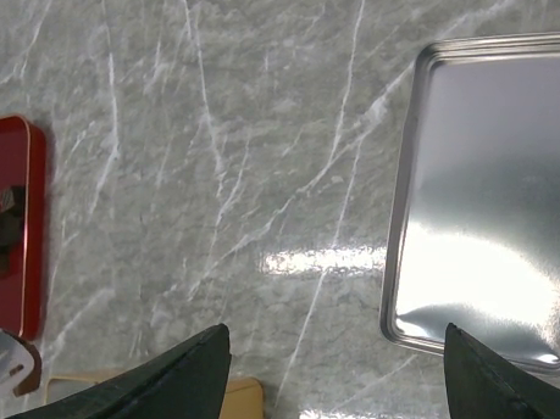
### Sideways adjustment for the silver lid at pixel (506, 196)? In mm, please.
right by 98

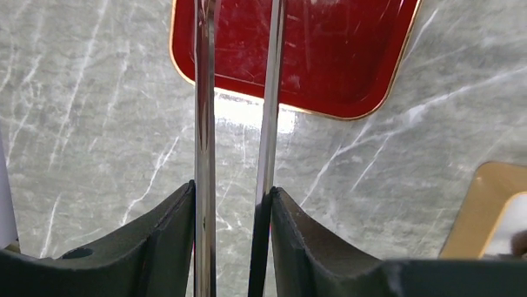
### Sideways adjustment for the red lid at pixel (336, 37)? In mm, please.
right by 69

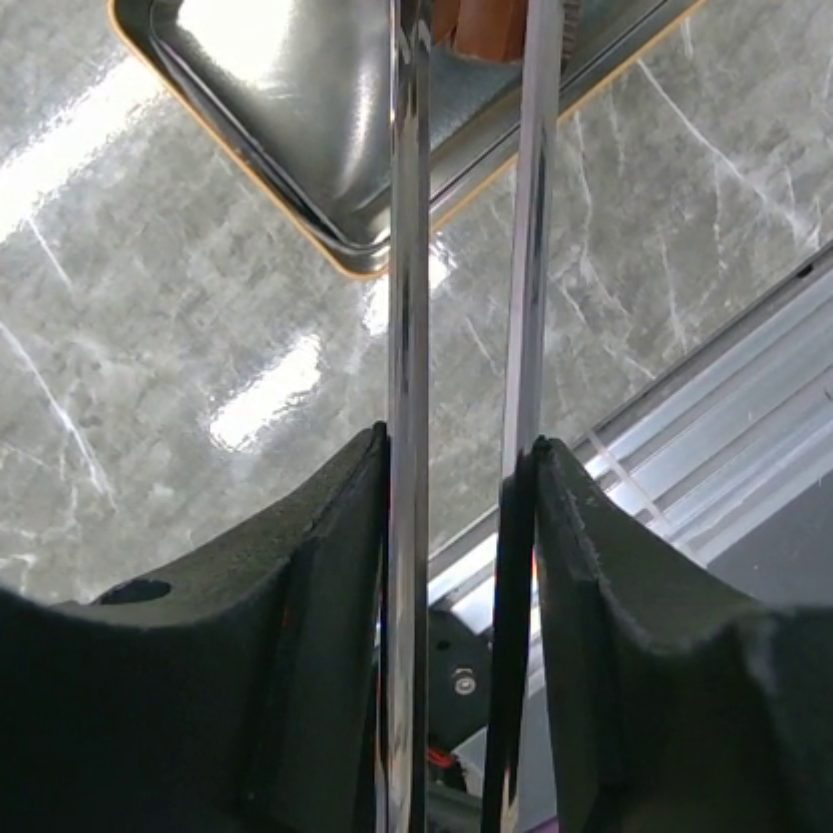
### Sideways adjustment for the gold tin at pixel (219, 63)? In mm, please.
left by 94

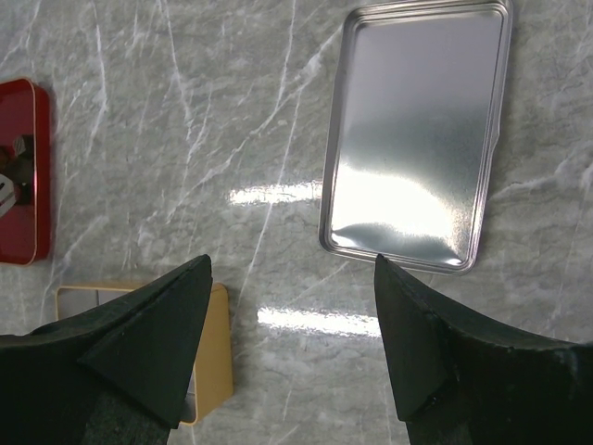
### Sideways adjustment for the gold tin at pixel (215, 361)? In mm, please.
left by 74

